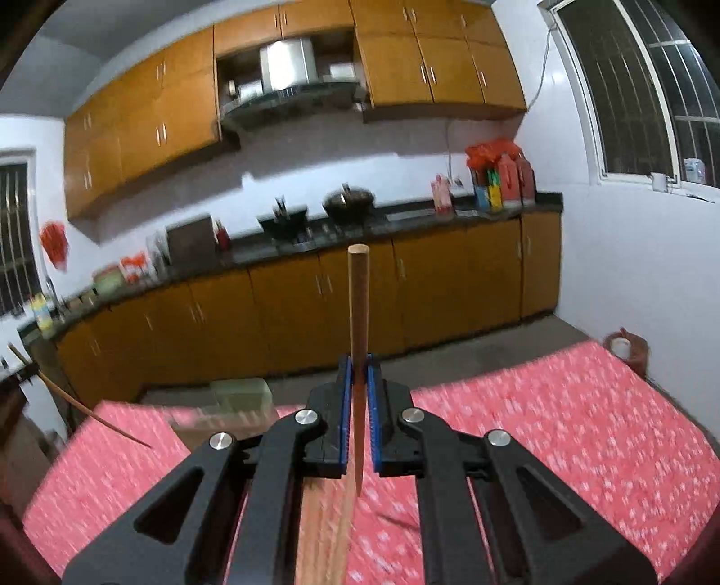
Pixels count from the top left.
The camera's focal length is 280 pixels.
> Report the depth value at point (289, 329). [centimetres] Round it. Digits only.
150
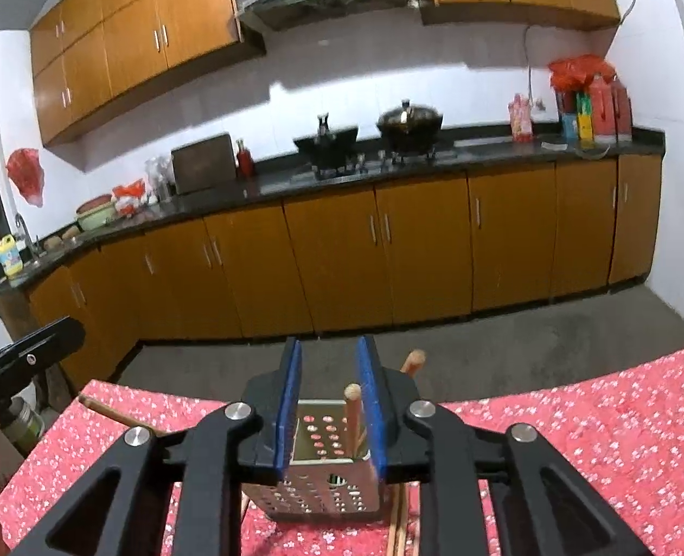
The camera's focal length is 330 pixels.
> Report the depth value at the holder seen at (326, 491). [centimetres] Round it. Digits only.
25
